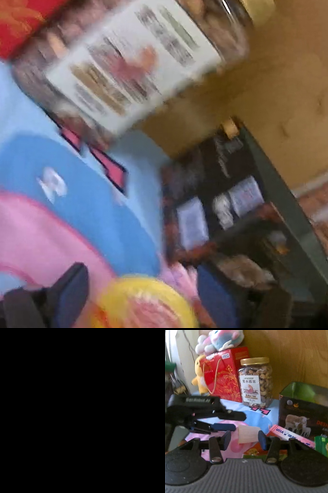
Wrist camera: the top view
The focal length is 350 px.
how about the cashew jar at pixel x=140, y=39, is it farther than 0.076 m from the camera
Yes.
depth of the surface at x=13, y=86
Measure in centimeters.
It's 19.1 cm away.
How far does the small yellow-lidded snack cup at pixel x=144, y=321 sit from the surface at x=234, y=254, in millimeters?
It's about 101 mm.
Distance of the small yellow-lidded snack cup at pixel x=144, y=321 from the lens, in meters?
The small yellow-lidded snack cup at pixel x=144, y=321 sits about 0.135 m away.
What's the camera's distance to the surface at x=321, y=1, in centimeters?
Close to 30.2 cm.
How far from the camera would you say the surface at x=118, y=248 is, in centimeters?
19.4 cm, roughly.
